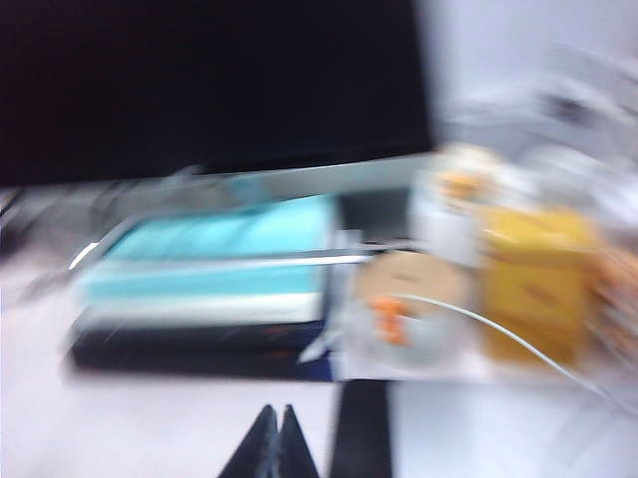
Along the tool's pointing axis, how far past the tip is the monitor at x=199, y=80 in cm? Leave out the unit.
37
How far does the yellow tin at x=539, y=284 sit from the gripper fingertips in cm? Leave out the unit.
34
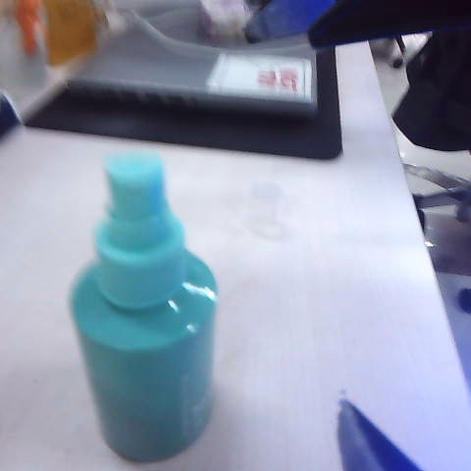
Along the tool's pointing axis, how far past the tip is the sprayer at x=144, y=335 in cm? Leave out the unit.
3
How far does the lid at x=265, y=208 sit from the gripper fingertips in cm? Leave out the unit.
21
